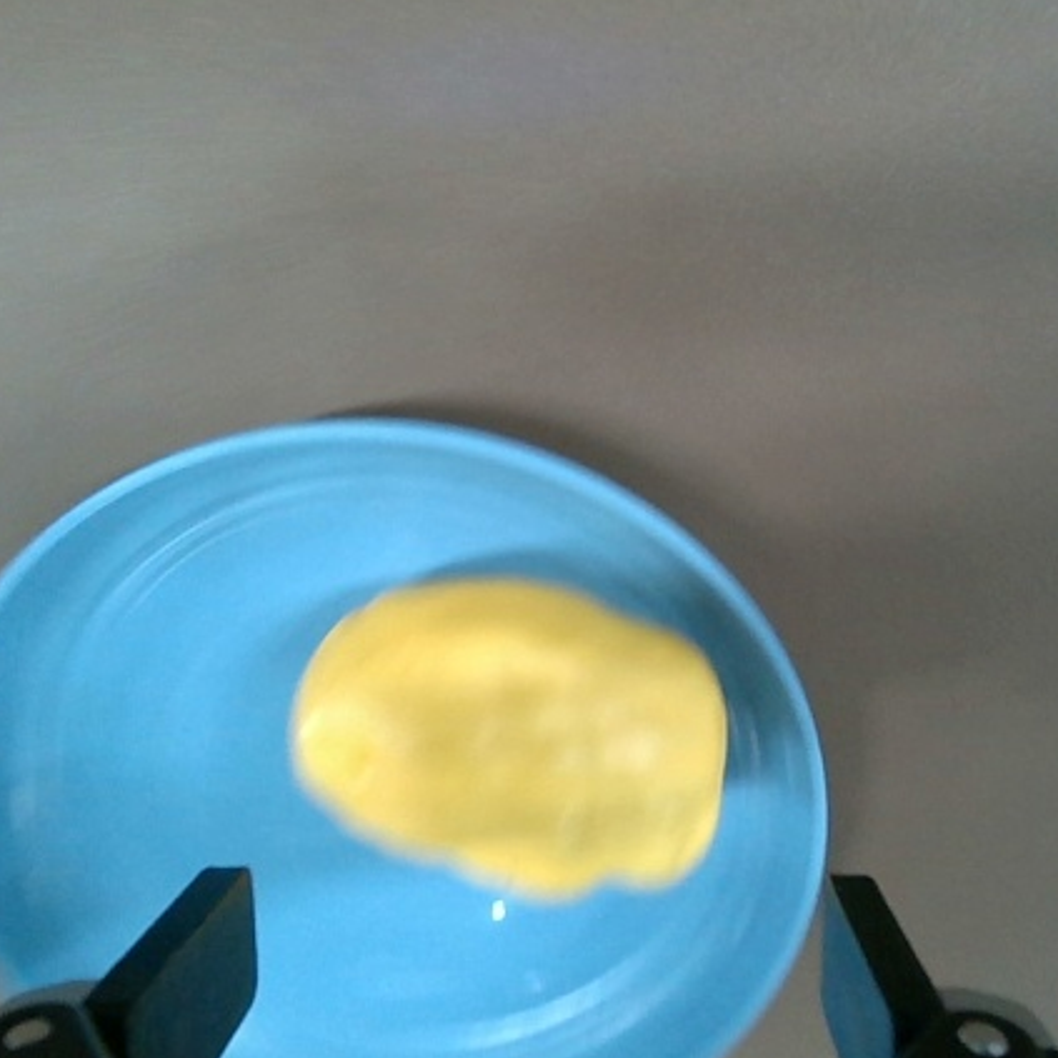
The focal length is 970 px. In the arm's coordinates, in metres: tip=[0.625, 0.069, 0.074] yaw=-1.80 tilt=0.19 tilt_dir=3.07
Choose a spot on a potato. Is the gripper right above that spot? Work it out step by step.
Potato: at (511, 734)
Spot straight below the gripper: (550, 816)
Offset right in the image ≈ -0.007 m
Offset up in the image ≈ 0.017 m
Image right, in the arm's axes = (cos(yaw), sin(yaw)) = (cos(-1.80), sin(-1.80)) = (-0.227, -0.974)
Image up, in the arm's axes = (-sin(yaw), cos(yaw)) = (0.974, -0.227)
Move = offset right × image right + offset up × image up = -0.007 × (-0.227, -0.974) + 0.017 × (0.974, -0.227) = (0.018, 0.003) m
New position = tip + move = (0.625, 0.069) + (0.018, 0.003) = (0.643, 0.072) m
Distance to move = √(0.018² + 0.003²) = 0.018 m
Lined up (within 0.02 m)? 0.018 < 0.02, so yes
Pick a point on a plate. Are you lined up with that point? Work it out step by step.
Plate: at (78, 714)
Spot straight below the gripper: (550, 816)
Offset right in the image ≈ -0.109 m
Offset up in the image ≈ 0.004 m
Image right, in the arm's axes = (cos(yaw), sin(yaw)) = (cos(-1.80), sin(-1.80)) = (-0.227, -0.974)
Image up, in the arm's axes = (-sin(yaw), cos(yaw)) = (0.974, -0.227)
Move = offset right × image right + offset up × image up = -0.109 × (-0.227, -0.974) + 0.004 × (0.974, -0.227) = (0.029, 0.105) m
New position = tip + move = (0.625, 0.069) + (0.029, 0.105) = (0.654, 0.174) m
Distance to move = √(0.029² + 0.105²) = 0.109 m
Lined up (within 0.02 m)? 0.109 ≥ 0.02, so no
